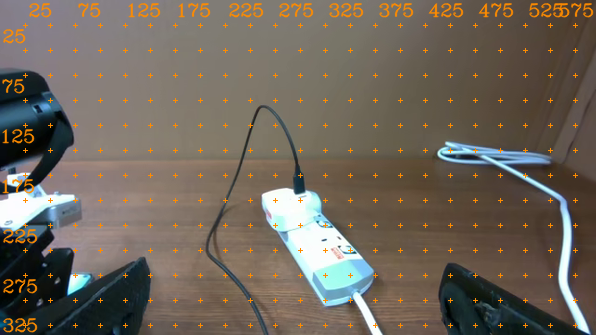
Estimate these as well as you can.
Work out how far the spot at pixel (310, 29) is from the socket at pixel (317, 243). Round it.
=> 15 inches
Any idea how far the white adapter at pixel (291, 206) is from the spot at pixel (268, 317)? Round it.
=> 5 inches
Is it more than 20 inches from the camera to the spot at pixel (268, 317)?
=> nope
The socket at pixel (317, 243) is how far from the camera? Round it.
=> 14 inches
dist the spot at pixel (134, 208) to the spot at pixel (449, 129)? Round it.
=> 24 inches
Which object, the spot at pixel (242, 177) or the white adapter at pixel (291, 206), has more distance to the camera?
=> the spot at pixel (242, 177)
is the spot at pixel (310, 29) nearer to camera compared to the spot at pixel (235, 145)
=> yep
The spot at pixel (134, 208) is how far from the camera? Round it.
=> 19 inches
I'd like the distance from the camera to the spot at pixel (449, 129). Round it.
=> 25 inches
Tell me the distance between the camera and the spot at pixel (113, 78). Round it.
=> 23 inches
